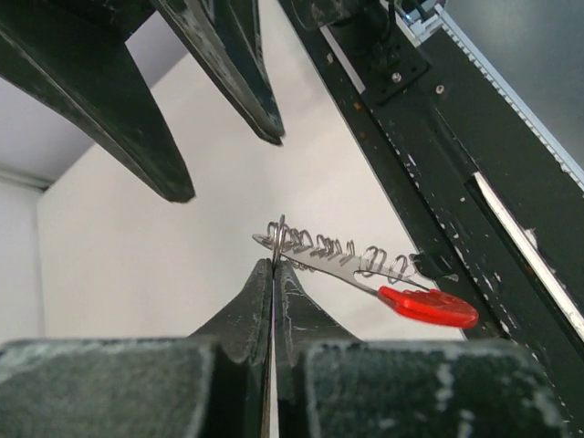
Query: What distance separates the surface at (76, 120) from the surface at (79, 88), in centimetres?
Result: The distance of the surface at (76, 120) from the surface at (79, 88) is about 1.0 centimetres.
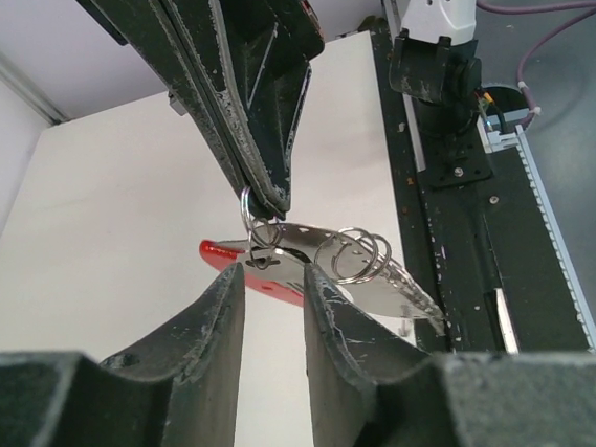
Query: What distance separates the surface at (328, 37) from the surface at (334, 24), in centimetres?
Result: The distance of the surface at (328, 37) from the surface at (334, 24) is about 2.5 centimetres.
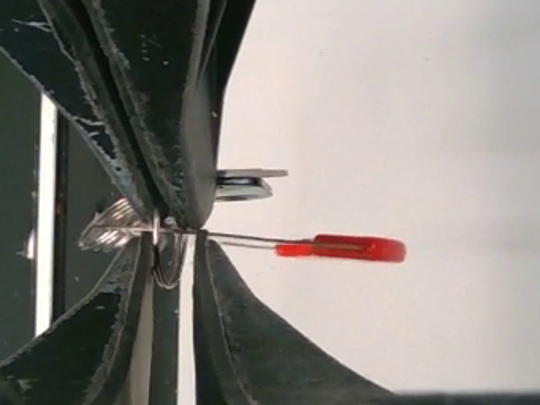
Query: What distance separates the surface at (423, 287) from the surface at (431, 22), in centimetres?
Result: The distance of the surface at (423, 287) from the surface at (431, 22) is about 16.6 centimetres.
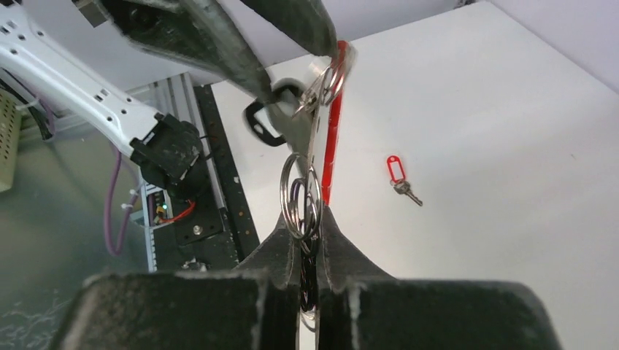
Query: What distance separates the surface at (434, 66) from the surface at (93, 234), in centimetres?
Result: The distance of the surface at (434, 66) from the surface at (93, 234) is about 70.2 centimetres.
